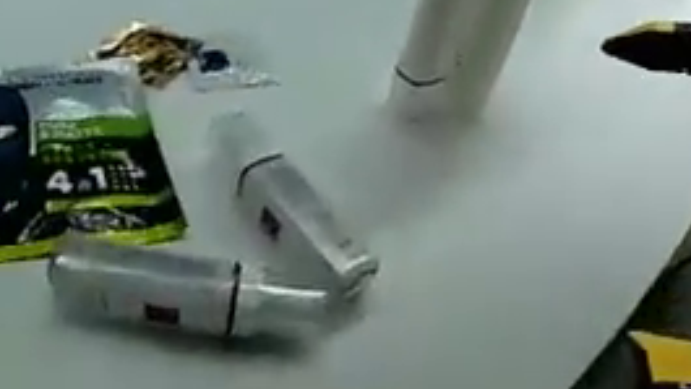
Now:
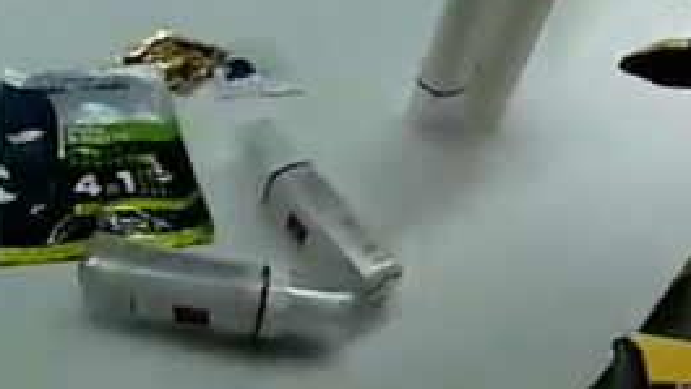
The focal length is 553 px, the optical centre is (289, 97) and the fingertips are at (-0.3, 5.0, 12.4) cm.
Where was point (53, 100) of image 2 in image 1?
[26, 96]
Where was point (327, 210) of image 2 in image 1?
[301, 204]
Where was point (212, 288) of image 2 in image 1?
[182, 287]
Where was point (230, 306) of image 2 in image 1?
[201, 305]
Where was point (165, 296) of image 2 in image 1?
[136, 294]
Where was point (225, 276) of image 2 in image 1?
[195, 275]
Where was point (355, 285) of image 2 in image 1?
[330, 282]
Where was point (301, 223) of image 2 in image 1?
[275, 217]
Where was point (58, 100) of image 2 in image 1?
[31, 96]
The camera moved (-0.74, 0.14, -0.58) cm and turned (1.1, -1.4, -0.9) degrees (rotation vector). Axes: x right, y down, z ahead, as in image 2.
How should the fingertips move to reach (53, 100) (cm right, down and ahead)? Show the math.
In image 1: (26, 96)
Lens distortion: too large to triangulate
Estimated depth ~ 34.0 cm
Right of the camera ~ -15.5 cm
Down from the camera ~ 0.2 cm
Offset = (right, down, depth) - fingertips = (-15.5, 0.2, 34.0) - (-0.3, 5.0, 12.4) = (-15.2, -4.8, 21.6) cm
Is that point where the fingertips would close? no
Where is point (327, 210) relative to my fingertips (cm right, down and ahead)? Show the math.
In image 1: (301, 204)
Lens distortion: small
With the camera's turn undone = (301, 204) rotated by (-1.1, 1.4, 0.9) degrees = (313, 215)
Disparity in x = 313 - 327 = -14 px
Pixels from centre = 313 - 289 = 24 px
Depth = (focal length * move right - pixels from centre * move ahead) / disparity = (553 * (-0.74) - 24 * (-0.58)) / (-14) = (-409.22 - (-13.92)) / (-14) = -395.3 / (-14) = 28.2 cm
Right of the camera = (x - centre x) * depth / focal length = (327 - 289) * 28.2 / 553 = 1.9 cm
Down from the camera = (y - centre y) * depth / focal length = (210 - 97) * 28.2 / 553 = 5.8 cm
Offset = (right, down, depth) - fingertips = (1.9, 5.8, 28.2) - (-0.3, 5.0, 12.4) = (2.2, 0.8, 15.8) cm
Is that point where the fingertips would close? no
